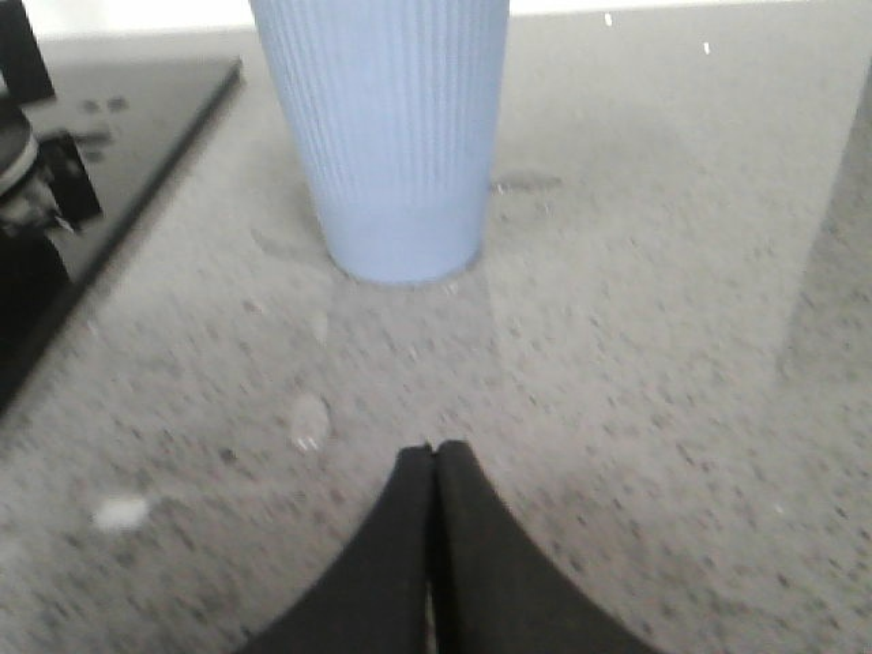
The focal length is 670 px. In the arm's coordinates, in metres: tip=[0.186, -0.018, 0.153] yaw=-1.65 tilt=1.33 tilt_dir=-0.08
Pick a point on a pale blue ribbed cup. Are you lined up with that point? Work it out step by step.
Pale blue ribbed cup: at (388, 85)
Going straight down, the gripper lands at: (449, 635)
Error right in the image ≈ -0.013 m
Error up in the image ≈ 0.100 m
Image right, in the arm's axes = (cos(yaw), sin(yaw)) = (cos(-1.65), sin(-1.65)) = (-0.079, -0.997)
Image up, in the arm's axes = (-sin(yaw), cos(yaw)) = (0.997, -0.079)
Move = error right × image right + error up × image up = -0.013 × (-0.079, -0.997) + 0.100 × (0.997, -0.079) = (0.101, 0.005) m
New position = tip + move = (0.186, -0.018) + (0.101, 0.005) = (0.287, -0.013) m
Distance to move = √(0.101² + 0.005²) = 0.101 m
Lined up (within 0.02 m)? 0.101 ≥ 0.02, so no
